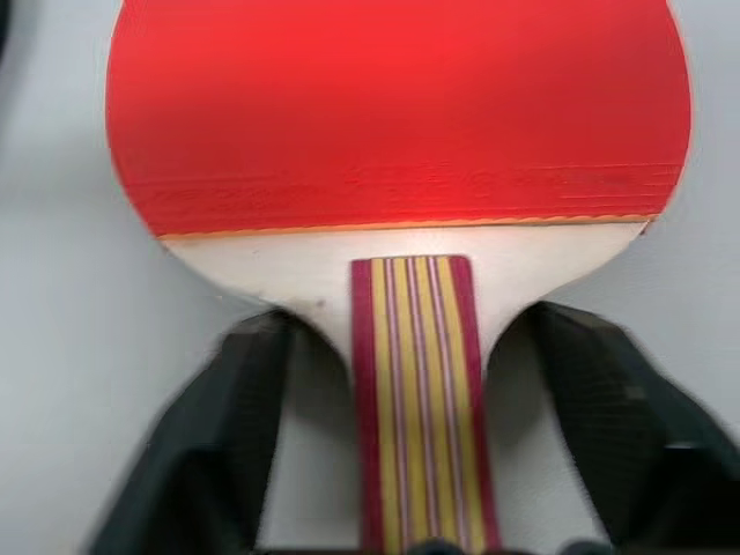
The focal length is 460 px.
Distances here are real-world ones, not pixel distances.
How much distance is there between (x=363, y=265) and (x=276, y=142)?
33 millimetres

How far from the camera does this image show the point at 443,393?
81mm

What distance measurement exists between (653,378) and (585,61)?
7.2 centimetres

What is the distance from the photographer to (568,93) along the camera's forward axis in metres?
0.101

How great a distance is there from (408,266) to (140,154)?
6.3 cm

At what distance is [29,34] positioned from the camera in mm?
139

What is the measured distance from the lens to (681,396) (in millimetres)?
68

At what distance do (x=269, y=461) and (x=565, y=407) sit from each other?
5.4 centimetres

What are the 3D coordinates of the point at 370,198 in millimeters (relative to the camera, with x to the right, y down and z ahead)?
(1, -17, 97)

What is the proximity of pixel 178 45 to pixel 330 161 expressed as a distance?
4.4cm

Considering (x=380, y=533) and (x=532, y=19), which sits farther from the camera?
(x=532, y=19)

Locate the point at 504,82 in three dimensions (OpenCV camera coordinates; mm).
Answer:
(32, -44, 102)

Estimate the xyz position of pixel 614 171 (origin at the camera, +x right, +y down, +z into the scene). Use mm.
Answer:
(55, -23, 99)

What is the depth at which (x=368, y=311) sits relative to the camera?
88 millimetres

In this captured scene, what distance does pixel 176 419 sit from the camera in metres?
0.065

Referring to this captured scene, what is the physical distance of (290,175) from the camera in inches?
3.86

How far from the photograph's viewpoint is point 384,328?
0.281 feet

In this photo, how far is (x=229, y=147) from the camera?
99 mm

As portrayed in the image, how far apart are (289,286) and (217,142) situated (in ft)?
0.117
